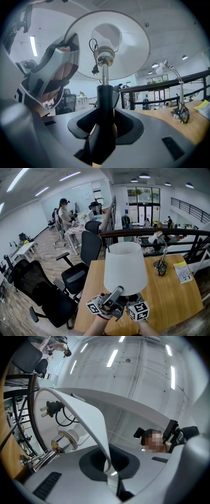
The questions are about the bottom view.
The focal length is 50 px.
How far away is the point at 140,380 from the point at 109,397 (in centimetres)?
199.6

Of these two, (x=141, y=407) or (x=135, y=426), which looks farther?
(x=135, y=426)

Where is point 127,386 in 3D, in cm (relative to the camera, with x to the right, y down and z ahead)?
(102.9, -161.0, 198.6)

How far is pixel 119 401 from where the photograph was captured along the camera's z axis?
101.1cm

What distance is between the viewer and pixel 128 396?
6.460 feet

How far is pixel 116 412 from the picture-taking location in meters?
2.353

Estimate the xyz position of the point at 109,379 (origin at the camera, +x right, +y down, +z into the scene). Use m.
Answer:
(0.237, -2.260, 2.298)

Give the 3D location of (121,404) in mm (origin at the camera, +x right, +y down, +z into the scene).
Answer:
(345, -332, 1014)

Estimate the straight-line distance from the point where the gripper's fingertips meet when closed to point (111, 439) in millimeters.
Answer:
2765

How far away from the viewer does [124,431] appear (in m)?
2.336

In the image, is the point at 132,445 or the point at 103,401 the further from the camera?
the point at 132,445

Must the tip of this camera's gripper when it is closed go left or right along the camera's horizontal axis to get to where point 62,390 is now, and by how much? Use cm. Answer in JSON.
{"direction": "left", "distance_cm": 219.9}

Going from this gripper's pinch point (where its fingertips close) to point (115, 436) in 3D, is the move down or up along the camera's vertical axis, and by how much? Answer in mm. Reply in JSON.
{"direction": "down", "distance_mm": 840}

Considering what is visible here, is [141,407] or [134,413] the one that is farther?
[134,413]

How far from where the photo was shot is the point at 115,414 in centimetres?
239.9

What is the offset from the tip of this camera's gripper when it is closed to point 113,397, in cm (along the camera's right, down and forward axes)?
(17.5, -55.1, 93.4)

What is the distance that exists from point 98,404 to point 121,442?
8.037 feet

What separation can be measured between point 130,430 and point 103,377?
3.271 m

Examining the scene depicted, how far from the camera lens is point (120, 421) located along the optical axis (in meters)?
2.292

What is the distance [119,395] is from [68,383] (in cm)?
526.0

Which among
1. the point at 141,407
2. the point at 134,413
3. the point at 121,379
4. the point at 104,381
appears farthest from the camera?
the point at 104,381

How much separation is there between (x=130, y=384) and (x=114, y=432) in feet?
8.202

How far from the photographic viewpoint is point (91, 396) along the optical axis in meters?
1.269

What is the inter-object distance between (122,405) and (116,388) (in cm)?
177.0

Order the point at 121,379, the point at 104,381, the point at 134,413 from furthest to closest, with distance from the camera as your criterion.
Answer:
the point at 104,381 → the point at 121,379 → the point at 134,413

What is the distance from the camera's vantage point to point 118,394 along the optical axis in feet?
7.412

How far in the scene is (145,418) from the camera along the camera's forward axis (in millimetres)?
974
